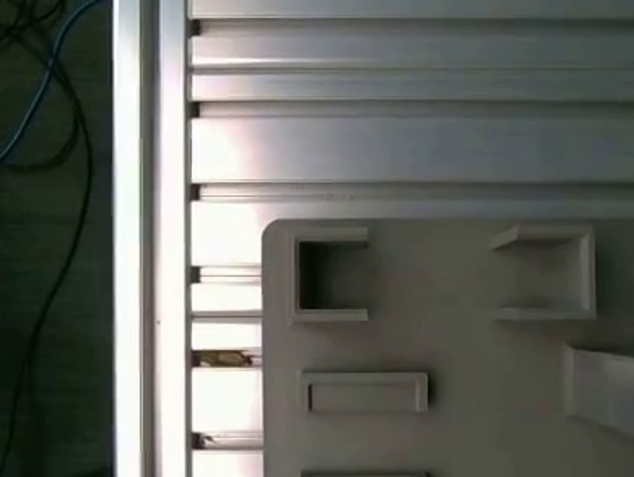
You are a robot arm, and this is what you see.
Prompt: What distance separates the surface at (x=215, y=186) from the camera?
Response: 12.5 inches.

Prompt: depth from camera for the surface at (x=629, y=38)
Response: 12.5 inches.

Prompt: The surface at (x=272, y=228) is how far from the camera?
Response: 11.9 inches.

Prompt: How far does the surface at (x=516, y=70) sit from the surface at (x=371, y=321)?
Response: 5.5 inches.

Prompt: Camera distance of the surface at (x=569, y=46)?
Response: 12.5 inches.

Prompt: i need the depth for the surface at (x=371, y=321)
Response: 11.7 inches.

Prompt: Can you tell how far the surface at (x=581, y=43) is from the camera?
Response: 12.5 inches.

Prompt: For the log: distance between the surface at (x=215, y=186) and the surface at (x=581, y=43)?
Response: 7.5 inches.

